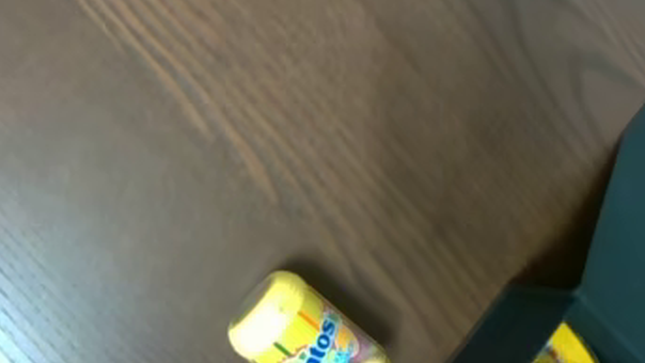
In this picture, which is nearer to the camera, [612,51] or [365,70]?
[365,70]

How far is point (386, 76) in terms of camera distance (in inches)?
17.34

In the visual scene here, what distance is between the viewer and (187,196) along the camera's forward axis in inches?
15.73

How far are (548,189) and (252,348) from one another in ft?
0.846

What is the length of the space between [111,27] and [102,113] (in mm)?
56

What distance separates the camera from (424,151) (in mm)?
442

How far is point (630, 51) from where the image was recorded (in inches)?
19.49

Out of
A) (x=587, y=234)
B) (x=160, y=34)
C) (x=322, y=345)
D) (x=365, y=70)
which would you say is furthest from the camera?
(x=587, y=234)

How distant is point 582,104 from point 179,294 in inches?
13.27

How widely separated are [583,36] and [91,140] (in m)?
0.379

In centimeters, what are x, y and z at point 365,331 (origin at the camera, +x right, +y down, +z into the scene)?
(3.0, 10.4, 41.7)

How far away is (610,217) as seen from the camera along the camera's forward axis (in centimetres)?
41.7

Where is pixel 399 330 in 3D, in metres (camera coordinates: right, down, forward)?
(0.054, 0.104, 0.424)

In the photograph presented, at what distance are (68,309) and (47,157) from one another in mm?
94

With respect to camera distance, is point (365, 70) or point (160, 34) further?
point (365, 70)

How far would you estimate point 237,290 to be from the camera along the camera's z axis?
40.1cm

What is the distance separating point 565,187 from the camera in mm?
467

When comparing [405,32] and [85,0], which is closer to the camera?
[85,0]

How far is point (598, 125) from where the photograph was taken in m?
0.480

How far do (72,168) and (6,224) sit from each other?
0.165 ft

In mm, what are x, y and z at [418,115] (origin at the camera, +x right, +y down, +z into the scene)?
(70, -48, 443)

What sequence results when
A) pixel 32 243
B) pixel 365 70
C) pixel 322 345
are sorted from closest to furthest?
1. pixel 322 345
2. pixel 32 243
3. pixel 365 70

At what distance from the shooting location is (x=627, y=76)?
19.35 inches
